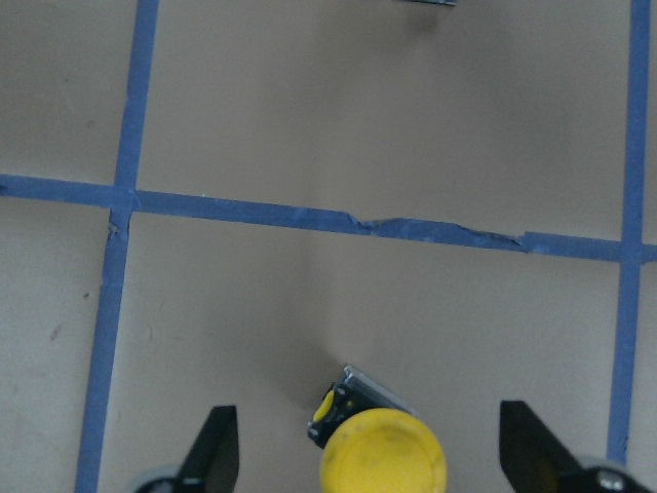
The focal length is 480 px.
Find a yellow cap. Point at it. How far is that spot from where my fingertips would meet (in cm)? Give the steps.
Where the fingertips would meet: at (365, 419), depth ≈ 16.0 cm
Yellow cap: at (382, 451), depth ≈ 14.0 cm
Forward = object depth - fingertip depth = 14.0 - 16.0 = -2.0 cm
Right of the fingertips ≈ 0.3 cm
Down from the fingertips ≈ 0.2 cm
Distance = √(forward² + right² + down²) = √((-2.0)² + 0.3² + 0.2²) = 2.0 cm
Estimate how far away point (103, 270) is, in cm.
21.6
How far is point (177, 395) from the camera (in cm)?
21.5
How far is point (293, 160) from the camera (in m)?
0.22
